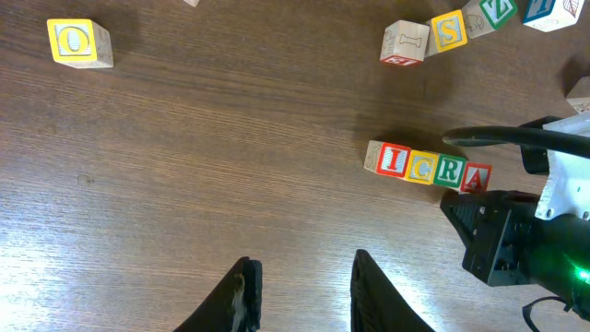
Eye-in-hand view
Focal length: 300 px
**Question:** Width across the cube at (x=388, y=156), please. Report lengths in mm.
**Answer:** 38

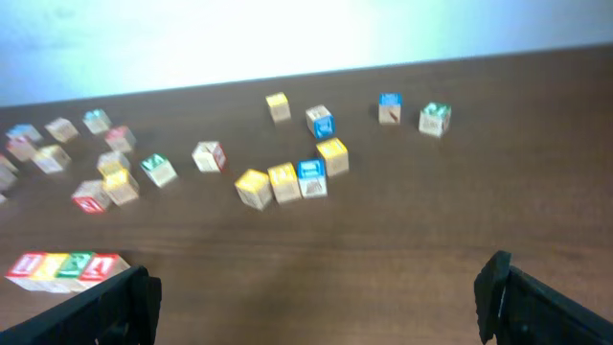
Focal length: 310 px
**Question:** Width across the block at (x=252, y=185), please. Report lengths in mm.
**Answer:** 45

